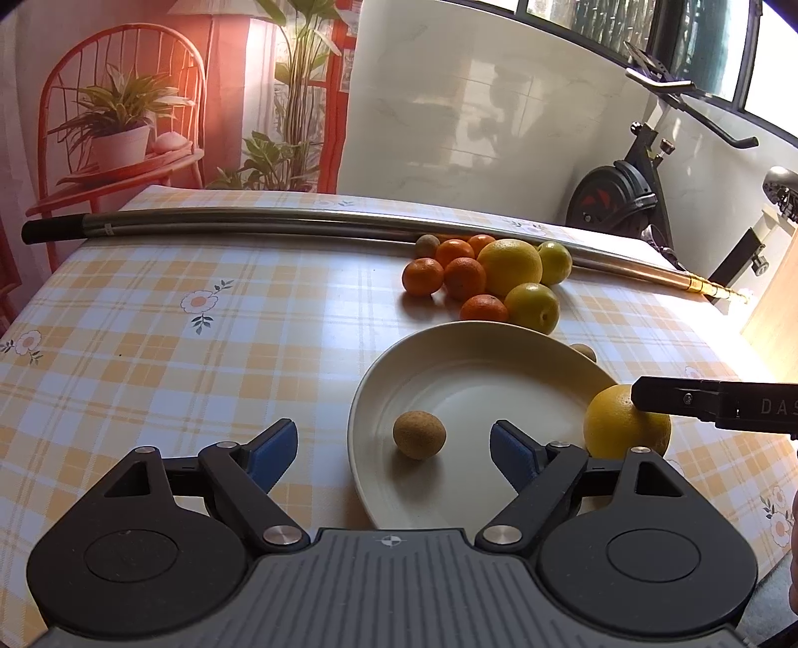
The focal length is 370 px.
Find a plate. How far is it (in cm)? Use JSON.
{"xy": [379, 399], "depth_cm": 20.9}
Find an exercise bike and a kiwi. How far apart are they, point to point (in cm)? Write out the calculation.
Exercise bike: at (629, 195), depth ≈ 103.5 cm
Kiwi: at (419, 434), depth ≈ 17.9 cm
Offset in the image plane ≈ 97.1 cm
Depth offset = 103.5 - 17.9 = 85.6 cm
Total distance = √(offset in the image plane² + depth offset²) = √(97.1² + 85.6²) = 129.4 cm
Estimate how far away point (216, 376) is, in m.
0.220
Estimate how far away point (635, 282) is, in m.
0.433
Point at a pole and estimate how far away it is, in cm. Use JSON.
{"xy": [299, 227], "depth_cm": 35.9}
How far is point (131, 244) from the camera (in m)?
0.319
